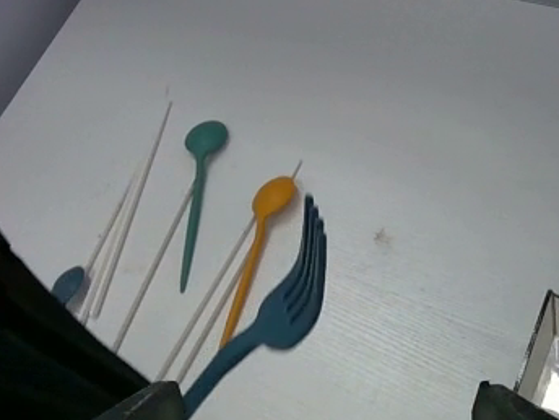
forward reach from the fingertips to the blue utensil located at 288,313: 0.040 meters
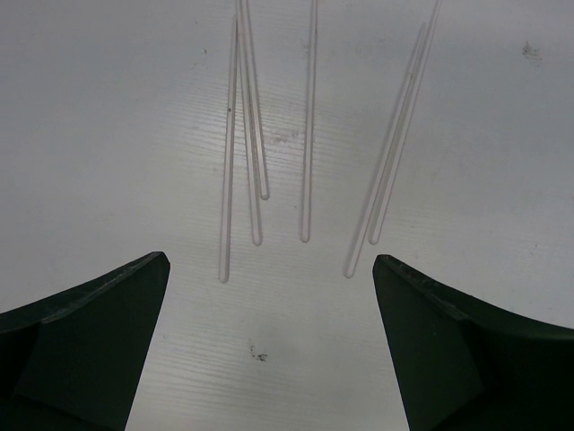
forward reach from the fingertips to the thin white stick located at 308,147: 0.158 meters
